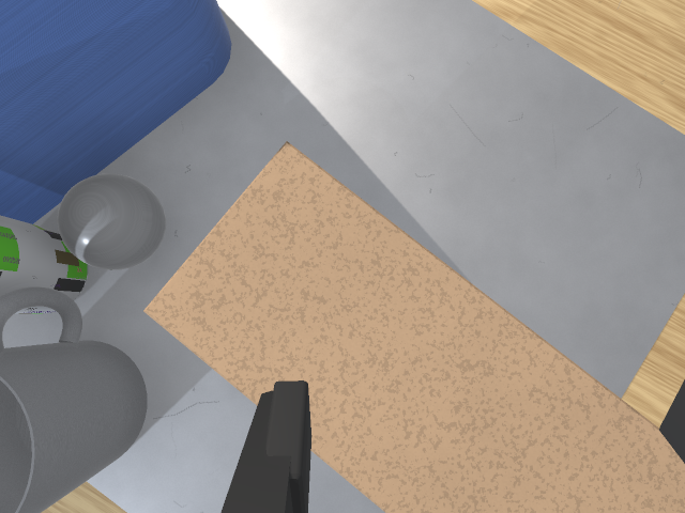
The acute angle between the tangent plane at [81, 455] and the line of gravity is 0°.
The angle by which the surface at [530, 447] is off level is 0°.
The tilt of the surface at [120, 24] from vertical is 0°.
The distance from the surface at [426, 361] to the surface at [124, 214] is 18.3 cm.
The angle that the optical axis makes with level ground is 83°.
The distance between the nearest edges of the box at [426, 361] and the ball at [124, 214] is 5.8 cm.
